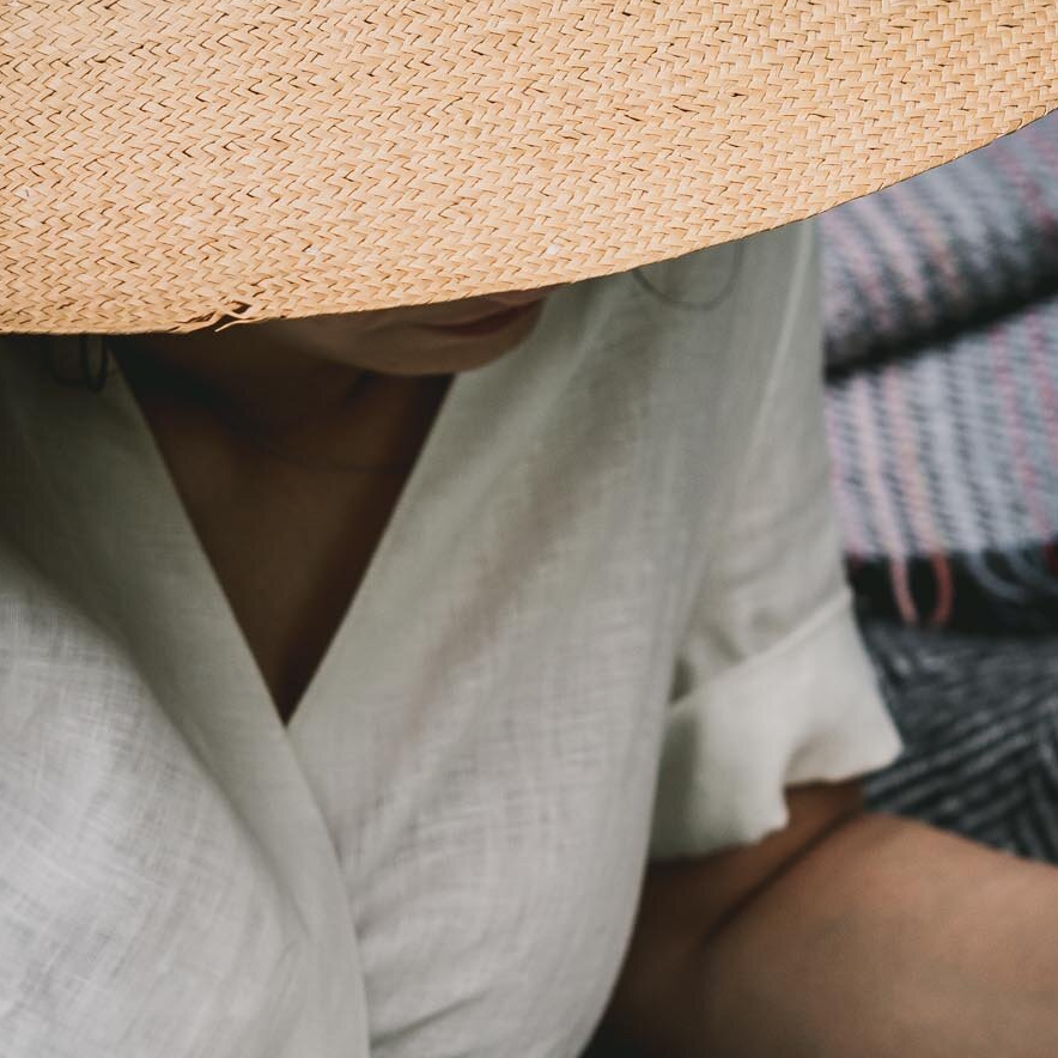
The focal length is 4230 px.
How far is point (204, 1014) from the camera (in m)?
0.86
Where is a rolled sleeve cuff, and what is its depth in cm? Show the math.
Location: (770, 737)
Endpoints: (654, 839), (865, 654)
Size in the image = √((865 - 654)² + (839 - 654)²) = 281 px
Physical size ≈ 6.7 cm
Depth = focal length × physical size / size in the image = 4230 × 6.7 / 281 = 100.9 cm
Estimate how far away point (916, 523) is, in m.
1.26
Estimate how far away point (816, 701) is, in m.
1.01
